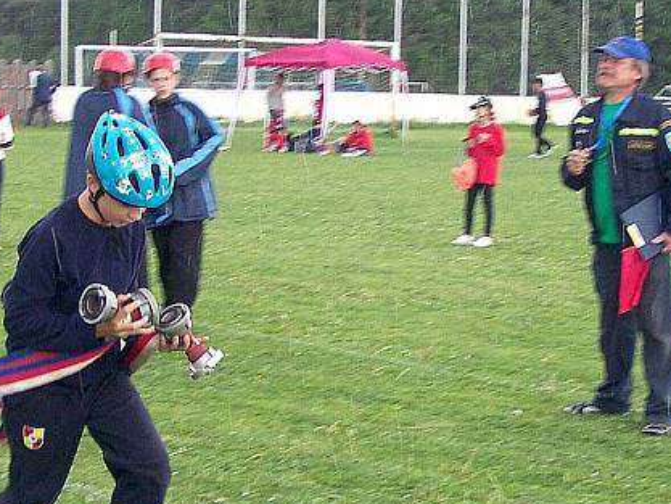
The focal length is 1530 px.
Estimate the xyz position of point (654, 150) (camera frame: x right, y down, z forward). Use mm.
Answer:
(1651, -525, 8025)

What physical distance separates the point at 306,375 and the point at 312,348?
0.89m

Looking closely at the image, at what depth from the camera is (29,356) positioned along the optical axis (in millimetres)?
4920

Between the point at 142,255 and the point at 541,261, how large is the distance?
10.1m

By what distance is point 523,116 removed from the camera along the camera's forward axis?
50451 millimetres

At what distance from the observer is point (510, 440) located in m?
7.78

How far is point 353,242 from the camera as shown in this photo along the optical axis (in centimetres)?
1634

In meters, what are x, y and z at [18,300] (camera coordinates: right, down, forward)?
(-1.03, 0.16, 4.95)

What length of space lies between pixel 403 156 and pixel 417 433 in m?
25.3

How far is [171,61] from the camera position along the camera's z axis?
30.8ft

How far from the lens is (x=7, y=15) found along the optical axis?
143 ft

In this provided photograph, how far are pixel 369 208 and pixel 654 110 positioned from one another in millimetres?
12350

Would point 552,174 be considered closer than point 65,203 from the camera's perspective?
No

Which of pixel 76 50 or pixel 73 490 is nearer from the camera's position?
pixel 73 490

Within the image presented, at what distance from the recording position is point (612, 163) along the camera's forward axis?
816cm

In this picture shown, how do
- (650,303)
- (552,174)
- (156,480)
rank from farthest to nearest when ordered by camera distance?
1. (552,174)
2. (650,303)
3. (156,480)

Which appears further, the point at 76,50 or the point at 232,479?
the point at 76,50

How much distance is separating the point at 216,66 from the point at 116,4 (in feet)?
20.5

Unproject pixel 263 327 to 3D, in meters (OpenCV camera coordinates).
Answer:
(-0.52, 0.54, 10.99)

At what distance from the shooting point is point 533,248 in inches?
634

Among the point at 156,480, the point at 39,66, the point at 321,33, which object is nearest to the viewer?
the point at 156,480

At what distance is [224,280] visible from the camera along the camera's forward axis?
13301 mm

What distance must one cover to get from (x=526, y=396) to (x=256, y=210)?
37.5 ft
